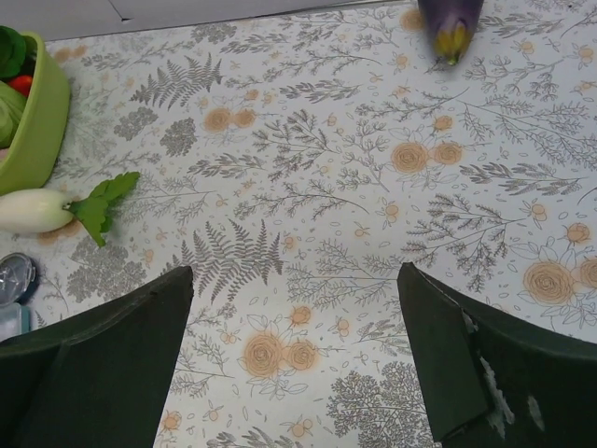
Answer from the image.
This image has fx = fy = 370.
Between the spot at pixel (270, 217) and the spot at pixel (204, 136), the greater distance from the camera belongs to the spot at pixel (204, 136).
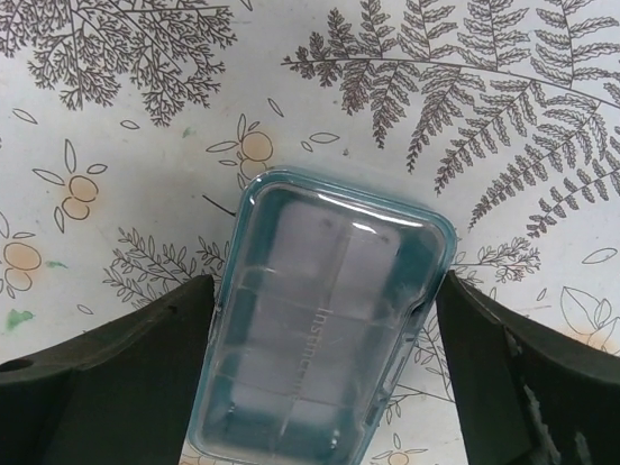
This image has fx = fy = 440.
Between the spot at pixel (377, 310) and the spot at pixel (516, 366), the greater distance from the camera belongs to the spot at pixel (377, 310).
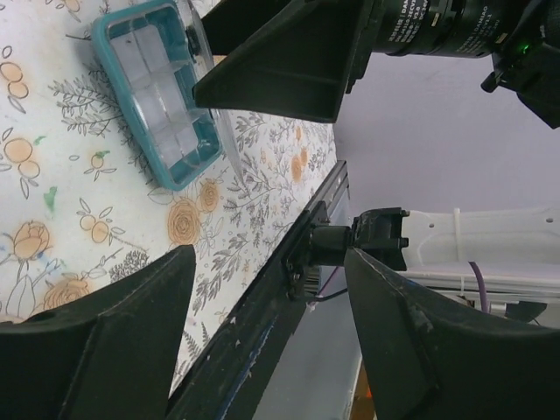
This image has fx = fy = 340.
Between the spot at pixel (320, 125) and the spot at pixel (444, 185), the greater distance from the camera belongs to the spot at pixel (444, 185).
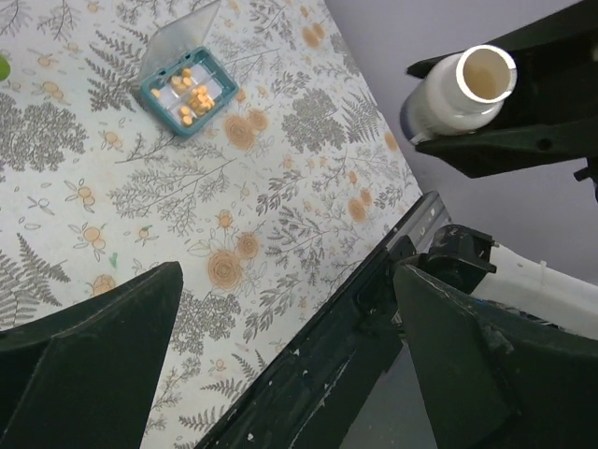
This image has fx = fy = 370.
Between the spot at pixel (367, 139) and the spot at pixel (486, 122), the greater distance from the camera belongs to the spot at pixel (367, 139).
